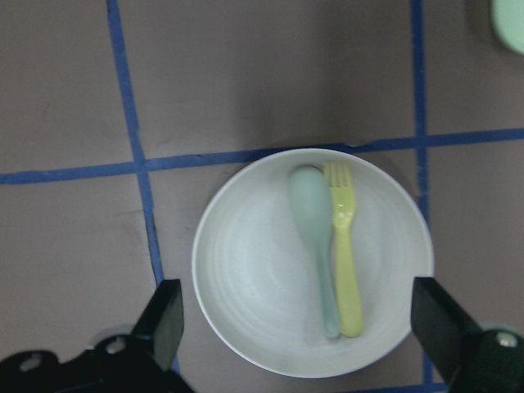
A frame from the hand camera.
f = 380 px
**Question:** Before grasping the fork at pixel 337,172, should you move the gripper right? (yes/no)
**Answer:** Yes

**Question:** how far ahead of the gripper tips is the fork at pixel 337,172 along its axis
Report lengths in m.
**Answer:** 0.165

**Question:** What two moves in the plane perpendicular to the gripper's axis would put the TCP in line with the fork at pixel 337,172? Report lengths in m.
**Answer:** right 0.042, up 0.024

